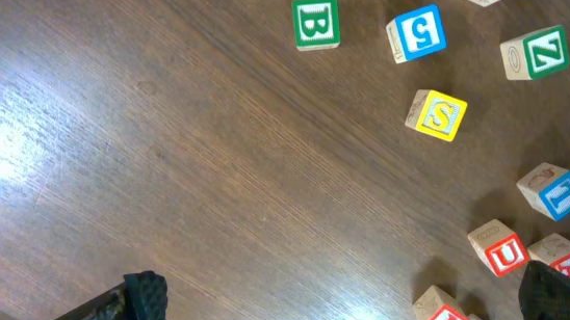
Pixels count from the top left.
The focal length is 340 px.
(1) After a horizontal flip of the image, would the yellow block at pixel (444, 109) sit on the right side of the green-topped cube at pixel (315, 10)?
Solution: No.
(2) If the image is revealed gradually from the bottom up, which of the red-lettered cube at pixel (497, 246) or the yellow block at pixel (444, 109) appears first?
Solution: The red-lettered cube.
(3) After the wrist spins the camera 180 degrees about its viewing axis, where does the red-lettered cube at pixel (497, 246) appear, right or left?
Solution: Left.
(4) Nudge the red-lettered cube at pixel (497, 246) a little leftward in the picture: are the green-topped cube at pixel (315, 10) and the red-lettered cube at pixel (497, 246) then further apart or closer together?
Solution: Closer together.
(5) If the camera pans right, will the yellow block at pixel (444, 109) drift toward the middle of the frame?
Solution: Yes.
